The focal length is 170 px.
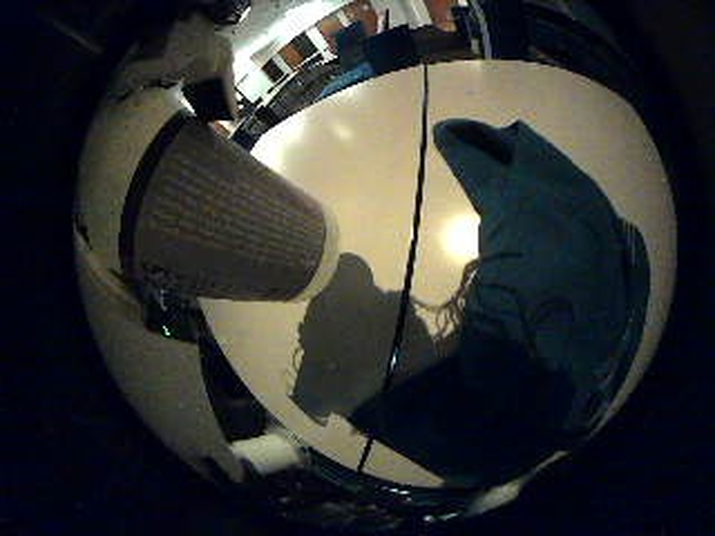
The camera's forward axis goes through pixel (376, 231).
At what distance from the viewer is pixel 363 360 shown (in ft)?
0.465

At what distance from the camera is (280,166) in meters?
0.399

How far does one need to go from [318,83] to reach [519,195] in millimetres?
4739

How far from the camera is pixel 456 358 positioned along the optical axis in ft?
0.365

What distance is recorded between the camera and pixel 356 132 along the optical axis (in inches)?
11.95

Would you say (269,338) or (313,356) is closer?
(313,356)

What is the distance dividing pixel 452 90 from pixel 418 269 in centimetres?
34.9

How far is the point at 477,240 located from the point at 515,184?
6.4cm

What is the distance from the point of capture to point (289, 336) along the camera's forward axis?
7.32 inches

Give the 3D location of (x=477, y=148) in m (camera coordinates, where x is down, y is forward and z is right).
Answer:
(-0.097, 0.184, 0.124)

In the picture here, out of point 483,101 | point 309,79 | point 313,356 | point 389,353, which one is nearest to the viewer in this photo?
point 389,353

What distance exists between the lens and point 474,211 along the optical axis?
163 millimetres

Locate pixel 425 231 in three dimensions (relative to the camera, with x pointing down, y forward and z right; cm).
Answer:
(0.7, 17.7, 5.0)

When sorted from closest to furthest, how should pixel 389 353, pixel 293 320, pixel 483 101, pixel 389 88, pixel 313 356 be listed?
pixel 389 353 → pixel 313 356 → pixel 293 320 → pixel 483 101 → pixel 389 88

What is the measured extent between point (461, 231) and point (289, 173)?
375mm

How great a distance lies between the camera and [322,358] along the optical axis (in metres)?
0.157

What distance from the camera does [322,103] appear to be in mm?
487

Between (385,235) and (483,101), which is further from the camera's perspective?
(483,101)

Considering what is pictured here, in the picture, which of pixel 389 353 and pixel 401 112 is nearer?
pixel 389 353

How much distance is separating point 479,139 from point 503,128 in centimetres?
3.7

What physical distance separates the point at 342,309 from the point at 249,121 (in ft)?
8.702

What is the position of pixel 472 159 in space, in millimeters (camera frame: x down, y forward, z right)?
(-80, 181, 114)

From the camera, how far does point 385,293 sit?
16.3cm
